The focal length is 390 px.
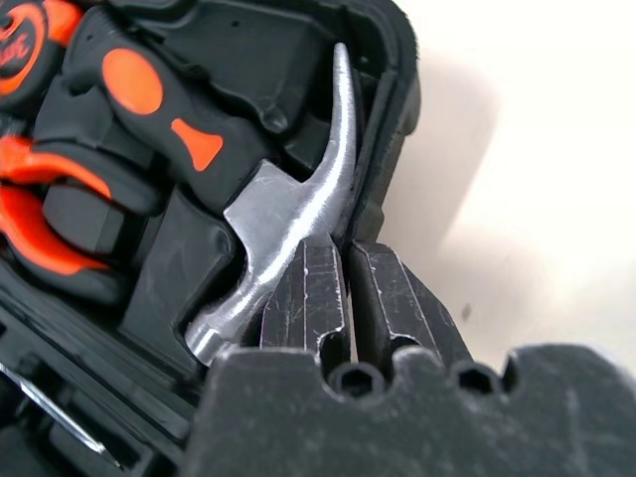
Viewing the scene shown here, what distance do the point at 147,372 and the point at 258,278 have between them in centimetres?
4.9

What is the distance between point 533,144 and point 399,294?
0.354ft

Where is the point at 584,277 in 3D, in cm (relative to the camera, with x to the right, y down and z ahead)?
(8.7, 1.3, 12.9)

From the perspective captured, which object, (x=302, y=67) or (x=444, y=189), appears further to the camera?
(x=444, y=189)

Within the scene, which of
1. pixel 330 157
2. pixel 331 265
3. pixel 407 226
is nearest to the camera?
pixel 331 265

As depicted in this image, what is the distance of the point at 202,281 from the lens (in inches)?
4.67

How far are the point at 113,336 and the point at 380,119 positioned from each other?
0.358ft

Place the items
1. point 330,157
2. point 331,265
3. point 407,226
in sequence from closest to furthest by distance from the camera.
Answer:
point 331,265 → point 330,157 → point 407,226

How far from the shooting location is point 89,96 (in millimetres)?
159

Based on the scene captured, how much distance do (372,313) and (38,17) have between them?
201mm

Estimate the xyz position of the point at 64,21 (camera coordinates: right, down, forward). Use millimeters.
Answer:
(-109, -93, 170)

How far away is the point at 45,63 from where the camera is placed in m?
0.171

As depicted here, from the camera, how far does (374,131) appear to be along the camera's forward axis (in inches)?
4.18

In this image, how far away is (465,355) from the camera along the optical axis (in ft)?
0.200

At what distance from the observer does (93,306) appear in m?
0.145

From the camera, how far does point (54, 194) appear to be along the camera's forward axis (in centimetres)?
16.8

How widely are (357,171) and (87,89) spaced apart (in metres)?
0.125

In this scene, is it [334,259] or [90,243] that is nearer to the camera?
[334,259]

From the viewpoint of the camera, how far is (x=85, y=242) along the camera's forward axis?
0.504ft

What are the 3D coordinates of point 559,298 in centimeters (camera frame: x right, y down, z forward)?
(7.9, 2.0, 12.9)

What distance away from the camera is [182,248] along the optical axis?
0.125 m

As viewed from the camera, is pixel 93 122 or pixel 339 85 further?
pixel 93 122
